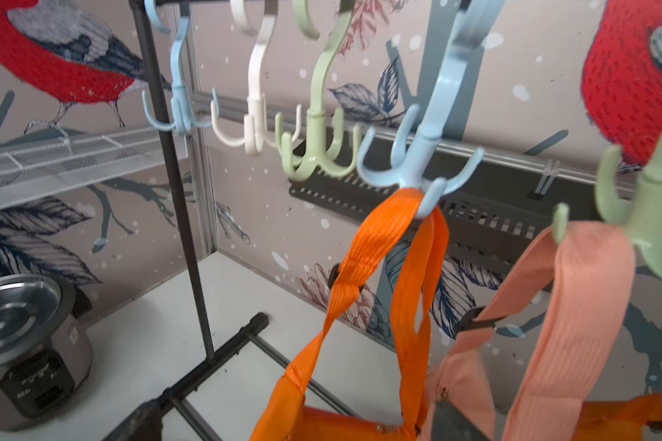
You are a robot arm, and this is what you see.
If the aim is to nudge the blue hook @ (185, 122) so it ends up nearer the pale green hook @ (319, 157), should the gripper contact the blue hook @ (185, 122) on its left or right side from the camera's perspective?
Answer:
left
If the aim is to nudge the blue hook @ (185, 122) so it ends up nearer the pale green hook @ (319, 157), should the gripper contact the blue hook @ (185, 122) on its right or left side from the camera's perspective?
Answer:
left
